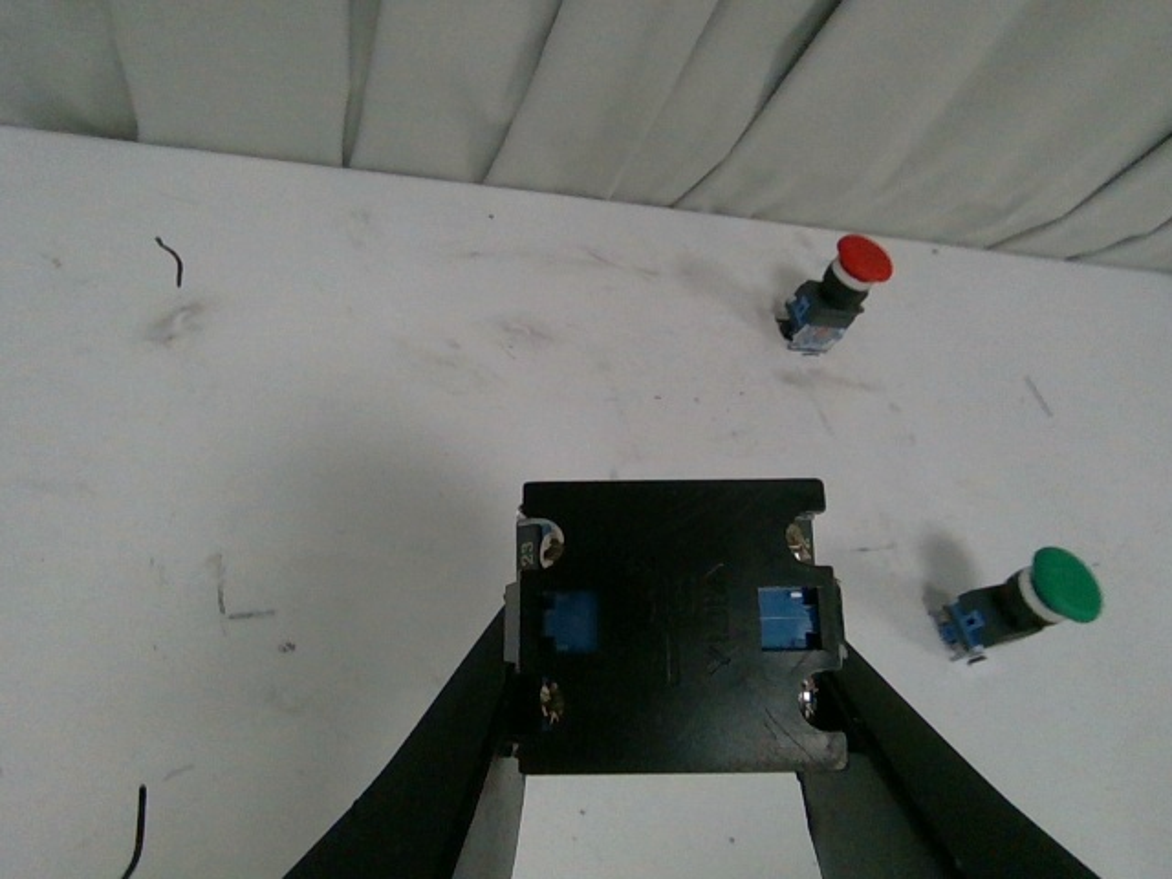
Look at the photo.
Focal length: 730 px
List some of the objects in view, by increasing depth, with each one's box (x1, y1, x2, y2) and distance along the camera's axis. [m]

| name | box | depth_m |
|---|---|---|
| green push button | [1031, 548, 1102, 623] | 0.341 |
| red push button | [837, 234, 894, 284] | 0.437 |
| gray curtain | [0, 0, 1172, 271] | 0.498 |

